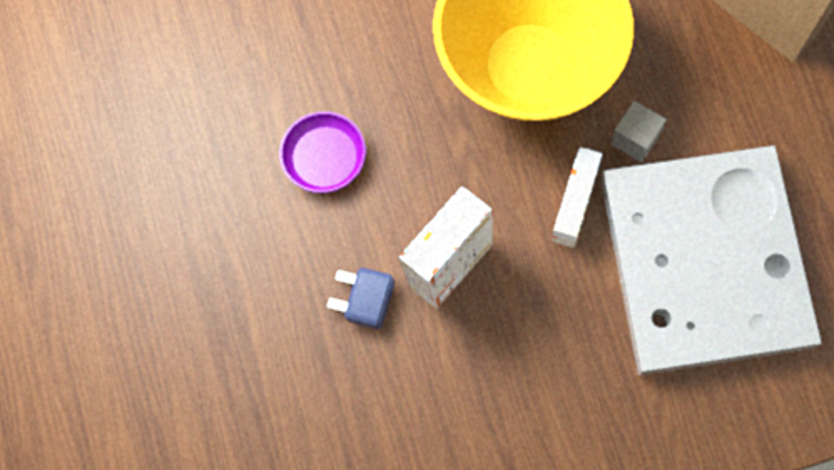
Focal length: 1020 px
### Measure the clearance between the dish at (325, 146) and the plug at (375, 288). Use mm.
63

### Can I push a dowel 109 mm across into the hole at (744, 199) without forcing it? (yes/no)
no

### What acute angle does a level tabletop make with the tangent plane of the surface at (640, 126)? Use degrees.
0

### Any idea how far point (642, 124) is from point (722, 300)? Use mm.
146

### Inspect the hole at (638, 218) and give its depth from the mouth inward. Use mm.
5

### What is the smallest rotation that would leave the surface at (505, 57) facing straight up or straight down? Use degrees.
0

